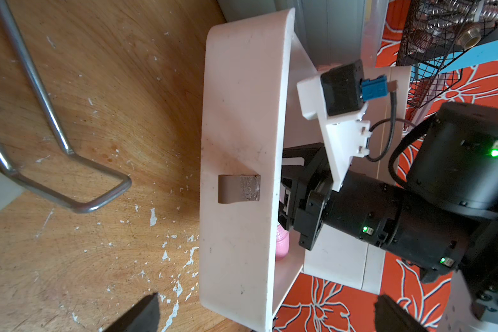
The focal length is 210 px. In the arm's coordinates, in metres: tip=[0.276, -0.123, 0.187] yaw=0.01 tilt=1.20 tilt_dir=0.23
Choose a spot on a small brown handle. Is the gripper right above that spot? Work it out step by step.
Small brown handle: pixel (238, 188)
Going straight down, the gripper lands at: (46, 234)
Offset right in the image ≈ 0.062 m
Offset up in the image ≈ 0.029 m
Image right, in the arm's axes = (cos(yaw), sin(yaw)) = (cos(0.01), sin(0.01)) = (1.000, 0.010)
Image up, in the arm's axes = (-sin(yaw), cos(yaw)) = (-0.010, 1.000)
Move = offset right * image right + offset up * image up = 0.062 * (1.000, 0.010) + 0.029 * (-0.010, 1.000) = (0.062, 0.030) m
Target = tip + move = (0.276, -0.123) + (0.062, 0.030) = (0.338, -0.093) m
Length of the move = sqrt(0.062^2 + 0.030^2) = 0.069 m
Lined up (within 0.02 m)? 0.069 >= 0.02, so no
